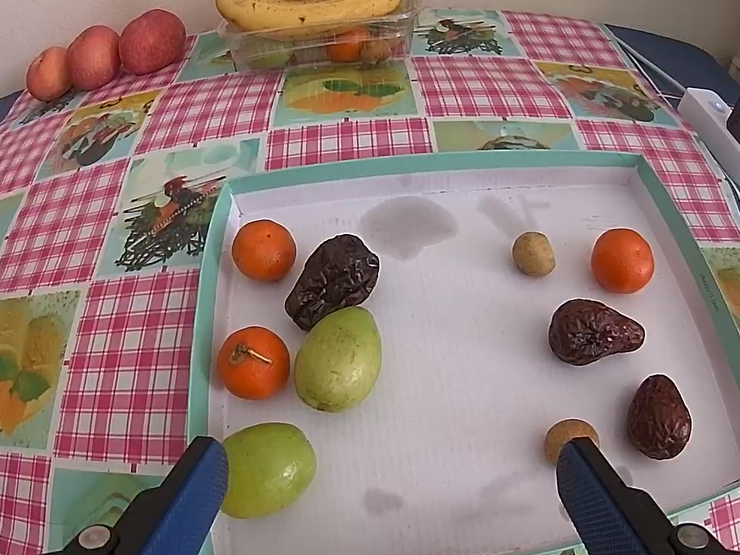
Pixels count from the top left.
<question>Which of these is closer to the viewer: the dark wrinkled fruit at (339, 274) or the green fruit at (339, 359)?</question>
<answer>The green fruit.</answer>
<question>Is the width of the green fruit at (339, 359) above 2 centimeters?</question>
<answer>Yes.</answer>
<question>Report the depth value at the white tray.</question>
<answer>20.7 centimeters.</answer>
